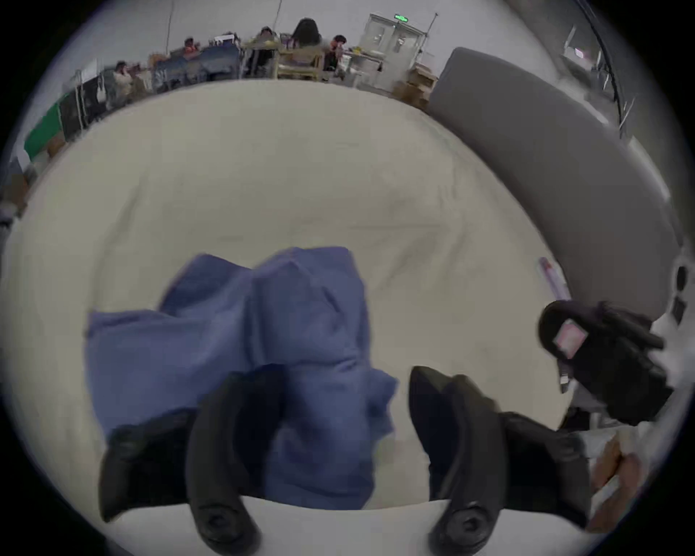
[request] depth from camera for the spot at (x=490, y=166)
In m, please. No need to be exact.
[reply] Approximately 0.63 m.
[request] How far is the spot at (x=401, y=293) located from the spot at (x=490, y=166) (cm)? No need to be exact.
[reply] 83 cm
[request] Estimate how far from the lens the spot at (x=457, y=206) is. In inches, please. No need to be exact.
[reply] Maybe 13 in.
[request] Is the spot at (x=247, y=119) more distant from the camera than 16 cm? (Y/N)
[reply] Y
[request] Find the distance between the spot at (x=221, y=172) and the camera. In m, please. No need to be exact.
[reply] It's roughly 0.22 m from the lens.
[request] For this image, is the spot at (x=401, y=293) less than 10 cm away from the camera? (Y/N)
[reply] N
